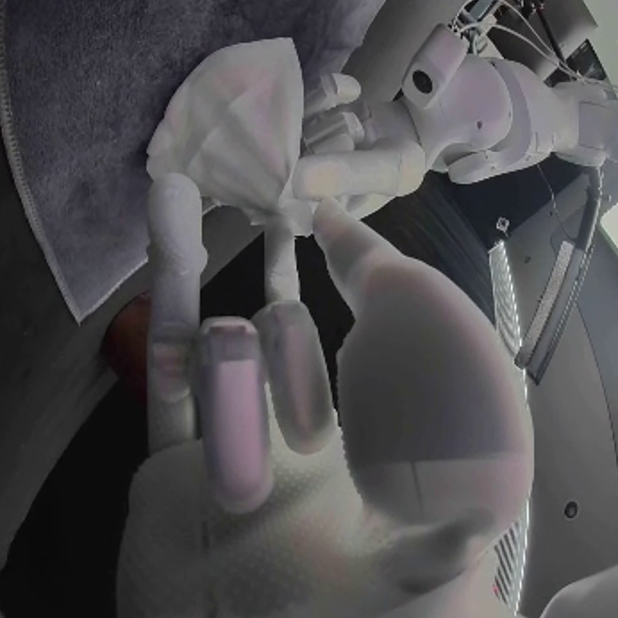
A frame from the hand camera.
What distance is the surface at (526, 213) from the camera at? 184.5cm
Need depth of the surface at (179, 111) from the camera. 10.5cm
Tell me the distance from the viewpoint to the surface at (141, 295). 22.6cm
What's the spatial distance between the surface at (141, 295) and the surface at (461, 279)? 197.5cm
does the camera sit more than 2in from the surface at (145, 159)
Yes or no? Yes
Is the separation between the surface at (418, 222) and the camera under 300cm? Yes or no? Yes
